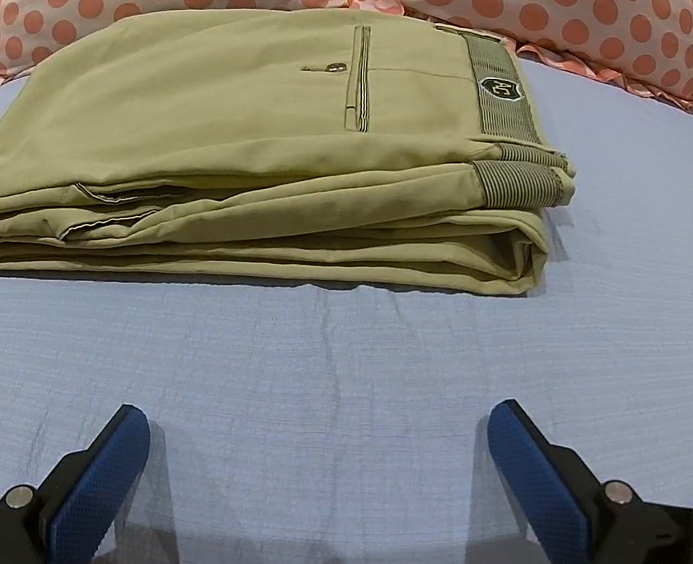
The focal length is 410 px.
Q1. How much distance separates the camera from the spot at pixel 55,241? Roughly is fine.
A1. 125 mm.

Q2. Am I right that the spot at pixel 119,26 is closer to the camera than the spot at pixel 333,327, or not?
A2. No.

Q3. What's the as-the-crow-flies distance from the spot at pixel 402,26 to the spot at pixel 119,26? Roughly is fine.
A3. 211 mm.

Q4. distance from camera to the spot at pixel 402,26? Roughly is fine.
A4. 237 mm.

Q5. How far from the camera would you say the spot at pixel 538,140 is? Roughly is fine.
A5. 173 mm.

